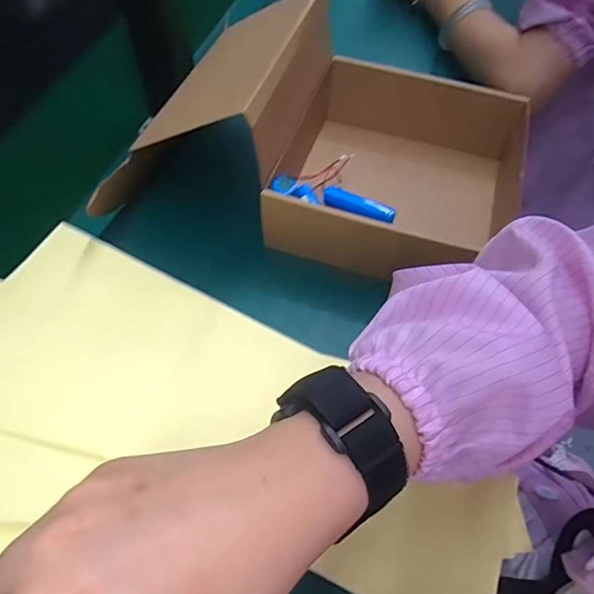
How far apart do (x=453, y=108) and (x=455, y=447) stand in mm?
382

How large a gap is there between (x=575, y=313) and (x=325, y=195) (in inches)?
10.30

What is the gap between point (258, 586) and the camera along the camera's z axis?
16.0 centimetres

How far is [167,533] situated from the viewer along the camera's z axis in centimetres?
15.5

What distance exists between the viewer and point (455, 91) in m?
0.458

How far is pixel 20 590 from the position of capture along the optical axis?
142mm

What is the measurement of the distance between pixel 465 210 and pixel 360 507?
15.42 inches

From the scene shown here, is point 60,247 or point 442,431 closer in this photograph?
point 442,431

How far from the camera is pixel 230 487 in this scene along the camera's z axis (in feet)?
0.557

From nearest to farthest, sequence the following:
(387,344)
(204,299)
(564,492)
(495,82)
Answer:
(387,344)
(204,299)
(564,492)
(495,82)

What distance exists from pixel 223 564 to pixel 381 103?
1.531 feet

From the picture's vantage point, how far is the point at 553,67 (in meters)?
0.526

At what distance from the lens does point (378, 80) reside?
0.483 metres

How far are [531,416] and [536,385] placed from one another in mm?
13

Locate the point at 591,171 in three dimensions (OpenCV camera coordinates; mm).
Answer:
(472, -200, 773)

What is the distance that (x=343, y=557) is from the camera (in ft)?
0.938

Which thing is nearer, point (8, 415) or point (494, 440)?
point (494, 440)

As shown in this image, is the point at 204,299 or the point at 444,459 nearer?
the point at 444,459

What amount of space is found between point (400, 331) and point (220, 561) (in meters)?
0.120

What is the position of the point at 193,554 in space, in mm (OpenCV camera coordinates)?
(-33, 82, 154)

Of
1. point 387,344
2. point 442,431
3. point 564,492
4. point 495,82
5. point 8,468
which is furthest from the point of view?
point 495,82

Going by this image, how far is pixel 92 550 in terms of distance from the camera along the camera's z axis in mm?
146

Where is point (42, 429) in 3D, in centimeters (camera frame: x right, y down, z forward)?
(-17.1, 8.9, 32.4)
